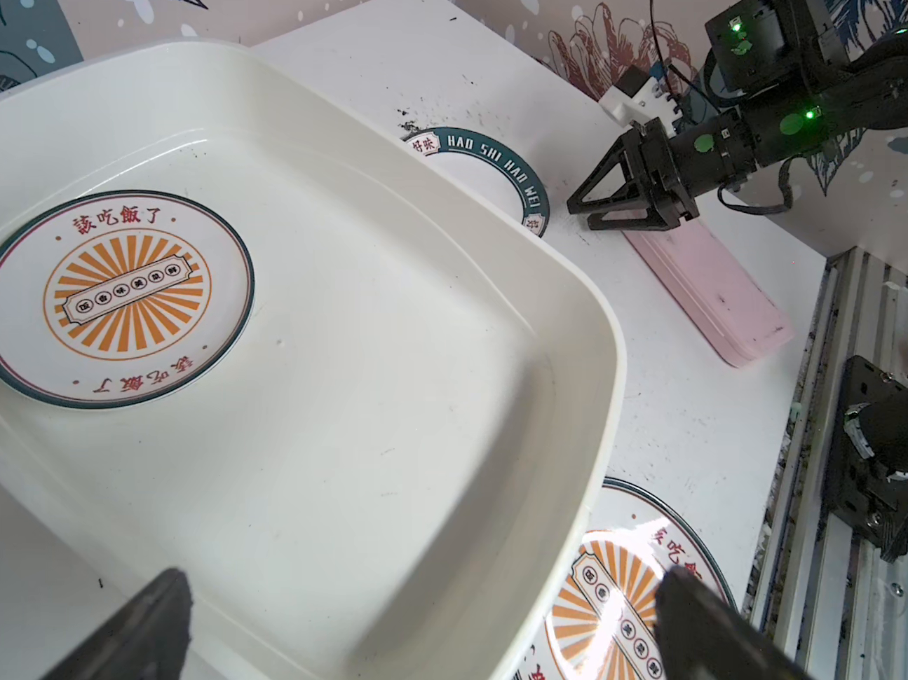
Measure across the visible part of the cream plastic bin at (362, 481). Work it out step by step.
Physical span ≈ 33.1 cm
Opposite edges: (76, 550), (406, 150)
Span in pixels = √((406 - 76)² + (550 - 150)²) = 519 px
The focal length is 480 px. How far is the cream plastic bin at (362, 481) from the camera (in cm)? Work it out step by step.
Depth = focal length × physical span / span in pixels = 480 × 33.1 / 519 = 30.6 cm
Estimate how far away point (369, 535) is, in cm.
32.2
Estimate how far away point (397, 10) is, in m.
0.694
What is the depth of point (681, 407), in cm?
44.2
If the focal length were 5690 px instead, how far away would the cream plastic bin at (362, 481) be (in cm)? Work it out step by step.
Depth = focal length × physical span / span in pixels = 5690 × 33.1 / 519 = 362.9 cm
